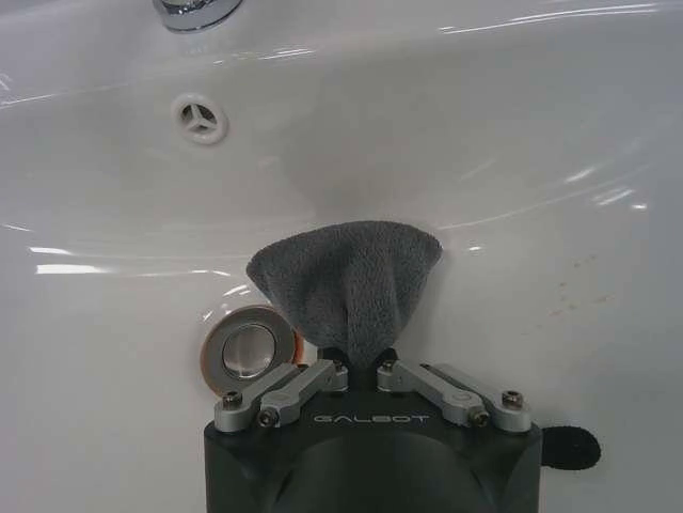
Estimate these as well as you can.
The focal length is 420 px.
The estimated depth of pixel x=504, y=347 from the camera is 22cm.
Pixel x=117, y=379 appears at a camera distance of 26cm.
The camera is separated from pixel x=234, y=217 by 26cm.
